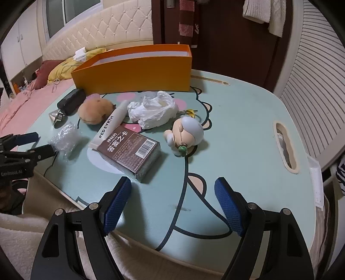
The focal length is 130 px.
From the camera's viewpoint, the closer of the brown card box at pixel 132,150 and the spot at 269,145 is the brown card box at pixel 132,150.
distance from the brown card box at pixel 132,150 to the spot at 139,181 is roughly 3.1 centimeters
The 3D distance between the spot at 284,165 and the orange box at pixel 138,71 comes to 26.5 centimeters.
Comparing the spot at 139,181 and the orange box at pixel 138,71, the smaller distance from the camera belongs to the spot at 139,181.
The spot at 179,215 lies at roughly 10.4 centimeters from the camera.
